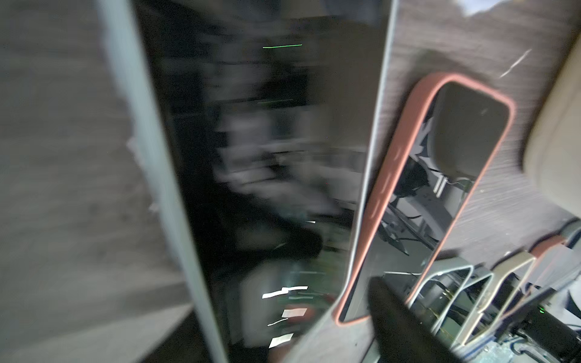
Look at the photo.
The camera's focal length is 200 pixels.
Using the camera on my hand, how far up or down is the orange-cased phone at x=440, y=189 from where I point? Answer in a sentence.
In the wrist camera image, the vertical offset of the orange-cased phone at x=440, y=189 from the gripper's pointing line is 24 mm up.
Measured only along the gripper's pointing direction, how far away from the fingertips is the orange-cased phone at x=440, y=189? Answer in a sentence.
The fingertips would draw level with the orange-cased phone at x=440, y=189 after a forward move of 45 mm.
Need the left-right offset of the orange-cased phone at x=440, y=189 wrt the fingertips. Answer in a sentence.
Centering the tool tip on the orange-cased phone at x=440, y=189 calls for a sideways translation of 89 mm right.
